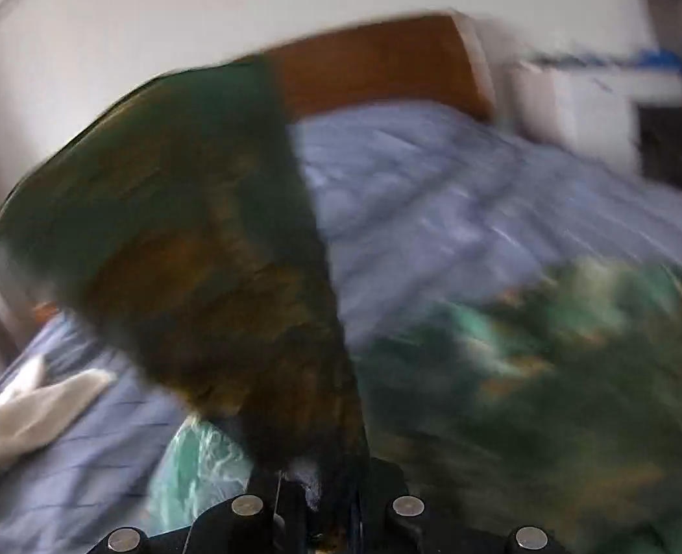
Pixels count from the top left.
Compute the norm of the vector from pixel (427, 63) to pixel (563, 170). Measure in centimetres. 95.4 centimetres
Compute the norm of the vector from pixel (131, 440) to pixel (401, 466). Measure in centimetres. 29.2 centimetres
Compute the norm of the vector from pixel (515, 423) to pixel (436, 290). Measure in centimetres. 25.9 centimetres
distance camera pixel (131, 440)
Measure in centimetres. 36.2 centimetres
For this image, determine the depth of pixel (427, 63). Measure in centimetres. 151.6 centimetres
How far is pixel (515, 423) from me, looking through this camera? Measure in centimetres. 26.7 centimetres
